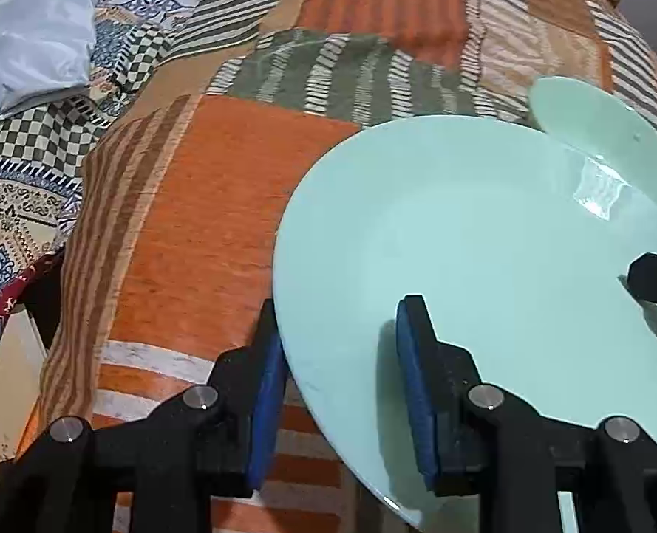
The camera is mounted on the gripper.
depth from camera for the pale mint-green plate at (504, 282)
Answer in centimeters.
14.4 centimeters
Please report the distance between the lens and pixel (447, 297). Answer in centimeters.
13.7 centimeters
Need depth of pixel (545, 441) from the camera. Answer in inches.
2.6 inches
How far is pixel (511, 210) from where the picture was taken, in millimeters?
159 millimeters
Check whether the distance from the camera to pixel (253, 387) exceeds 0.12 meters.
no
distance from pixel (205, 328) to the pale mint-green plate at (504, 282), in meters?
0.131 meters
